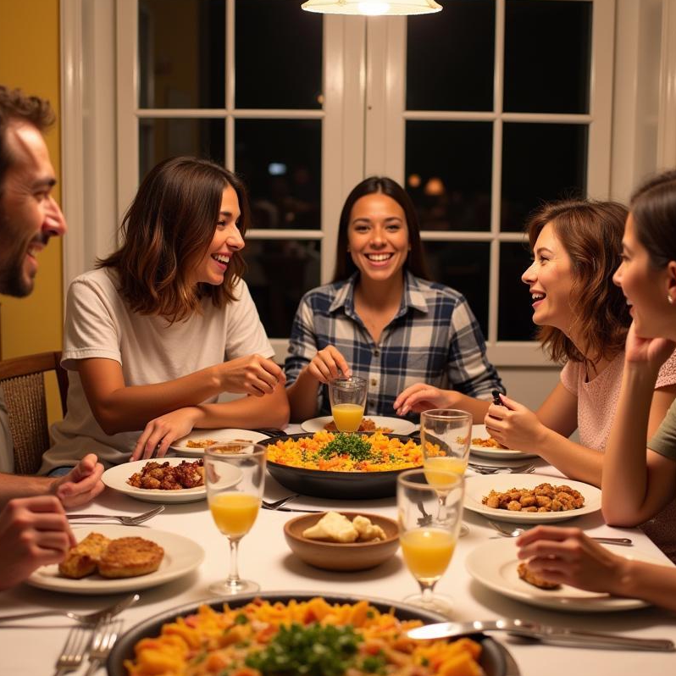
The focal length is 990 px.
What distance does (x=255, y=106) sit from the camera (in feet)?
13.6

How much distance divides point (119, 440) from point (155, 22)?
221 cm

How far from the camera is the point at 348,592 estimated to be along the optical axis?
1343mm

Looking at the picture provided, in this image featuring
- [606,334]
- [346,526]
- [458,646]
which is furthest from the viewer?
[606,334]

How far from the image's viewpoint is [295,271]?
13.7 feet

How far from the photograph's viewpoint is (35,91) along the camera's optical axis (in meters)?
3.84

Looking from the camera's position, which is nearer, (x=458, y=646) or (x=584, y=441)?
(x=458, y=646)

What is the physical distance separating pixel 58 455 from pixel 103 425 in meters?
0.19

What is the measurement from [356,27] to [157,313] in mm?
1921

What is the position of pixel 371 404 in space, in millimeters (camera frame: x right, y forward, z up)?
(106, 3140, -212)

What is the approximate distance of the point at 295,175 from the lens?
13.6ft

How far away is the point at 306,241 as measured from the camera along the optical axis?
13.7 feet

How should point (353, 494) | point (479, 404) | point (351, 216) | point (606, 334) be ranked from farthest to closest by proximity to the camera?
point (351, 216) → point (479, 404) → point (606, 334) → point (353, 494)

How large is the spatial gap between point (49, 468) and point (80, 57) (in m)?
1.99

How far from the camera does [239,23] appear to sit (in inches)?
161

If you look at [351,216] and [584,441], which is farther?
[351,216]

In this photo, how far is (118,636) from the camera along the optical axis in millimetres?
1186

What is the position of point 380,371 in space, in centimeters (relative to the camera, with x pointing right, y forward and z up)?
(14, 318, -11)

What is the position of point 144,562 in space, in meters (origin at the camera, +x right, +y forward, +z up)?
(-0.26, 1.33, -0.31)

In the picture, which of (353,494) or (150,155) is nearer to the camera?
(353,494)

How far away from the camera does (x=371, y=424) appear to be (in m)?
2.40

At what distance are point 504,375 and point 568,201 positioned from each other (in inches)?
68.3

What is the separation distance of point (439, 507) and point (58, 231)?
0.78 meters
